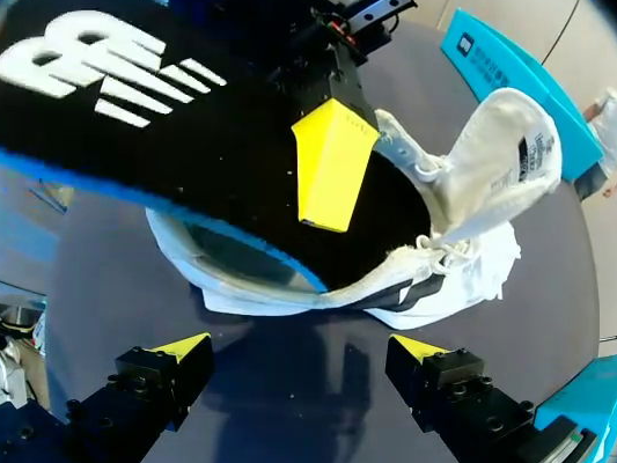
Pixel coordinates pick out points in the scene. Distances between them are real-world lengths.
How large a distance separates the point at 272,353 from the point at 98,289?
0.188 meters

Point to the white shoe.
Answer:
(458, 197)

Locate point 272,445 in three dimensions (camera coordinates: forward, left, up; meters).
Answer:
(0.140, 0.028, -0.173)

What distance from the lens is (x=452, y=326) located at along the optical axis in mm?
187

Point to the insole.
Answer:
(134, 93)

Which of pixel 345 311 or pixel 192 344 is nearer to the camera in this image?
pixel 192 344

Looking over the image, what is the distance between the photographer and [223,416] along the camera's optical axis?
5.77 inches

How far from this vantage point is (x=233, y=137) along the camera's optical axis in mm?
66

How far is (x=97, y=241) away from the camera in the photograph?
0.191 meters

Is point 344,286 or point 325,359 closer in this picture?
point 344,286

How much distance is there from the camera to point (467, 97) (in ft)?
1.102

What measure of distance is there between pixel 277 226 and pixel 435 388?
0.076m

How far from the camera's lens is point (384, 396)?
0.531 feet

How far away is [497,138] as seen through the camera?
8.6 centimetres

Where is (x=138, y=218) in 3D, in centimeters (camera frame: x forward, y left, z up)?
(20.4, 17.3, 1.7)

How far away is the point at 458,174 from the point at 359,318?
0.133 meters

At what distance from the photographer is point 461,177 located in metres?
0.116

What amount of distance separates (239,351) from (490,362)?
0.821ft

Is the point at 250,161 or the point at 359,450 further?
the point at 359,450
